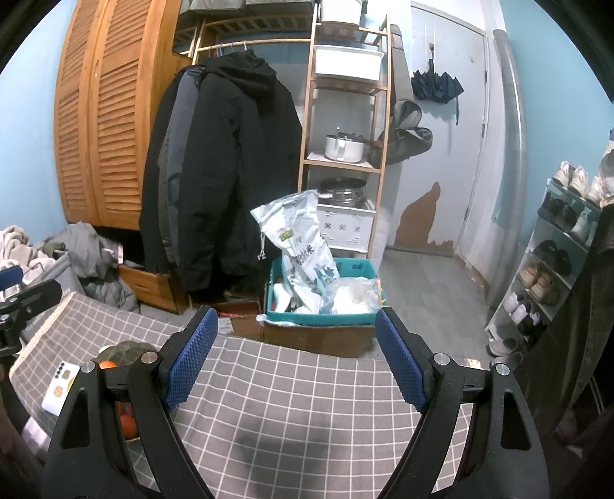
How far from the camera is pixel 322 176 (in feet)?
3.510

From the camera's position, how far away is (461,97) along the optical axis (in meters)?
1.122

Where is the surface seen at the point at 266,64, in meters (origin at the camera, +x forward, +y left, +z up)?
(0.698, 0.118, 0.701)

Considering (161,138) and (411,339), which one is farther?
(161,138)

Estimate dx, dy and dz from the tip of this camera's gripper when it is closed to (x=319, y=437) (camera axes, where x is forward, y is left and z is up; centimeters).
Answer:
(19.0, -3.8, -29.6)

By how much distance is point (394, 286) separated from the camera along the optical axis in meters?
1.344

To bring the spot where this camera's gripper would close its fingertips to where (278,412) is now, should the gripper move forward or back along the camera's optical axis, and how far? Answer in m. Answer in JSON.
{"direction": "forward", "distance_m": 0.228}

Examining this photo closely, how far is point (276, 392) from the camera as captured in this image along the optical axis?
0.393 m

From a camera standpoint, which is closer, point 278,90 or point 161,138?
point 161,138

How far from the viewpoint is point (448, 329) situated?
3.317ft

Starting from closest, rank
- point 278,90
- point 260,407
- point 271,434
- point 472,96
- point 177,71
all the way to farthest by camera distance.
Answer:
point 271,434, point 260,407, point 177,71, point 278,90, point 472,96

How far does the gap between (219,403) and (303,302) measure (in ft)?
1.258

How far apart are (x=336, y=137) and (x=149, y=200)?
68.2cm

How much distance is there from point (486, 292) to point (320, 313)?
4.611 ft

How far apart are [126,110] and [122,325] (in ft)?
2.336

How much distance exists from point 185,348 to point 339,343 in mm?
673

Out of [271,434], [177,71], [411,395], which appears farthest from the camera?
[177,71]

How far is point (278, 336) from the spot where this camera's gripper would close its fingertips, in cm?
57.5

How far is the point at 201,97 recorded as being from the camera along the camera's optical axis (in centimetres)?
54.0

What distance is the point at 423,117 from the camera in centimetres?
125.3

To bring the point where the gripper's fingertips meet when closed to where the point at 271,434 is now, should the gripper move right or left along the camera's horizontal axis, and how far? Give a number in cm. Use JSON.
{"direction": "left", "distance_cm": 4.5}

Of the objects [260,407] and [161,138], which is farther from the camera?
[161,138]

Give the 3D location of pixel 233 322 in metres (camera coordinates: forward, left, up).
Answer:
(0.823, 0.233, -0.272)

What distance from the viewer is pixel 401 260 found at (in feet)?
5.278

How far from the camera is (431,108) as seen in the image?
121.4 centimetres

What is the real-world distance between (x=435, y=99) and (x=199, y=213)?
1.541 m

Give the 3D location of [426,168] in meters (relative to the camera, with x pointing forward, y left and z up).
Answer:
(1.424, -0.916, 0.566)
